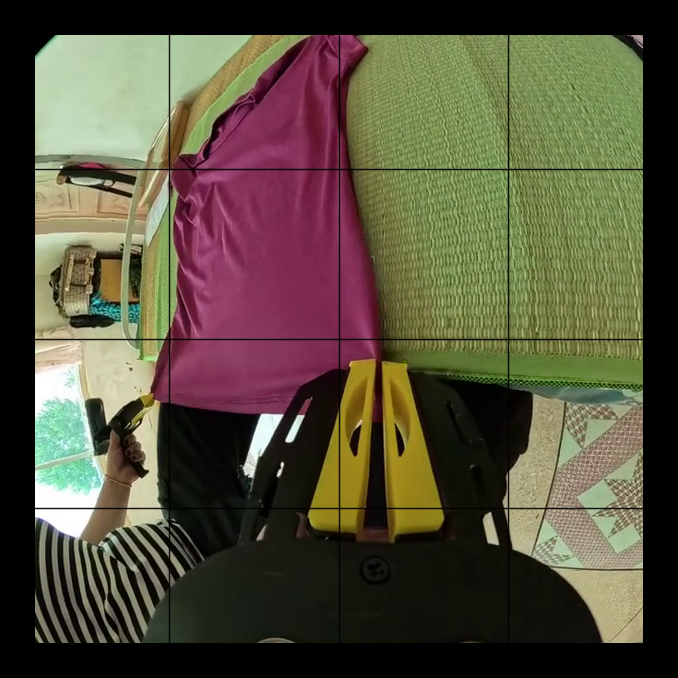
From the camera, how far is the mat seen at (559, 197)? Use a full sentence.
The z-distance from the camera to the mat seen at (559, 197) is 131 mm.
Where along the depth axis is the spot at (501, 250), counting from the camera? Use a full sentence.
The spot at (501, 250) has a depth from the camera of 161 mm.
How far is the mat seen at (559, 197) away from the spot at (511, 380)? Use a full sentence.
Between the mat seen at (559, 197) and the spot at (511, 380), the distance is 144 mm.
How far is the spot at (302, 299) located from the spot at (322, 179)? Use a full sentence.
The direct distance between the spot at (302, 299) and the spot at (322, 179) works out to 142 mm.
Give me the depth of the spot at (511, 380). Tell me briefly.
The depth at the spot at (511, 380) is 154 mm.
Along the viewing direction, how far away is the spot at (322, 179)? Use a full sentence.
The range from the camera to the spot at (322, 179) is 270 mm.
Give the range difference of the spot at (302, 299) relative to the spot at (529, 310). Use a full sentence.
The distance from the camera to the spot at (302, 299) exceeds that to the spot at (529, 310) by 118 mm.
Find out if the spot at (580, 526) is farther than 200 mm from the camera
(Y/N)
Y
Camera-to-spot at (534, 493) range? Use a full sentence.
The spot at (534, 493) has a depth from the camera of 585 mm.
